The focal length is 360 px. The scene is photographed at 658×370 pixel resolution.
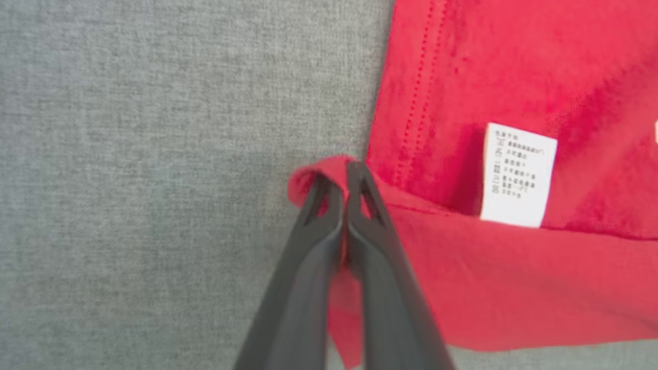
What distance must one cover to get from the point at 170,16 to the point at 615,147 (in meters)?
0.173

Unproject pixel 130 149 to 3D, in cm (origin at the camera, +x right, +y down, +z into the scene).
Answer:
(-6.3, -1.1, 11.2)

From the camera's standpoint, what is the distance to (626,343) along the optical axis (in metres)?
0.172

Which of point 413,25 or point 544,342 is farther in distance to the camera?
point 544,342

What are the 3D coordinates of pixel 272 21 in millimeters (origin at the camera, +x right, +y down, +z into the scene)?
(-19, -54, 114)

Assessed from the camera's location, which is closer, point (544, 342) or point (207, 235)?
point (207, 235)

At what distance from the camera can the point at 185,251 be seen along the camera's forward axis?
0.122 meters

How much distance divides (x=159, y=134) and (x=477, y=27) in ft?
0.375

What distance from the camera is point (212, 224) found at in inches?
4.78

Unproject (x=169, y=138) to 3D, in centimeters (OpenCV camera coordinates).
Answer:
(-5.1, -1.5, 11.4)

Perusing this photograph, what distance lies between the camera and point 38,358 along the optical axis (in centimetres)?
12.1

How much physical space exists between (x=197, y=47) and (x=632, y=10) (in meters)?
0.175

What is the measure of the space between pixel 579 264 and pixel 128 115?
171 mm

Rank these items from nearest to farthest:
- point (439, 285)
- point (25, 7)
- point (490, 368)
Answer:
point (25, 7)
point (439, 285)
point (490, 368)

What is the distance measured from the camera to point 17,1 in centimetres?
10.0

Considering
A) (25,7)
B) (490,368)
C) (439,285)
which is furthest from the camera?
(490,368)

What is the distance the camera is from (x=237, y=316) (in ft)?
0.427

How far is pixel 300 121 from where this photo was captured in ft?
0.396

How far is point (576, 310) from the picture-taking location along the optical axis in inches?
5.90

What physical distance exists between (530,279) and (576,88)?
0.258 ft

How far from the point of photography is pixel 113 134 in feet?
0.363

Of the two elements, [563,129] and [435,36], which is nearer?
[435,36]

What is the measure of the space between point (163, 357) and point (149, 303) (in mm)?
21
